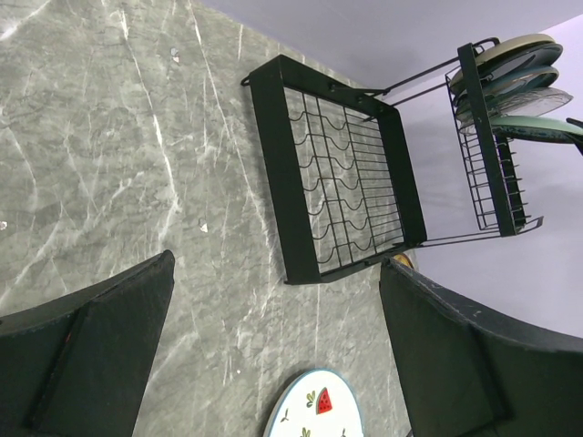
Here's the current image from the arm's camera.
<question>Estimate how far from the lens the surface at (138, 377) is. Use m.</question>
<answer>It's 0.116 metres away.</answer>
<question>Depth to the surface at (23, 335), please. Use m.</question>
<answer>Somewhere near 0.067 metres.</answer>
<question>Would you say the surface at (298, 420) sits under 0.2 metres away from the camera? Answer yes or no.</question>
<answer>No</answer>
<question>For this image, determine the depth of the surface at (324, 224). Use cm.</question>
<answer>Looks like 54.5 centimetres.</answer>
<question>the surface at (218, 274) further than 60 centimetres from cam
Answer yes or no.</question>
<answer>No</answer>
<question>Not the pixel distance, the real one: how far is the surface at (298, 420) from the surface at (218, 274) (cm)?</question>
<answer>20.6 centimetres or so.</answer>
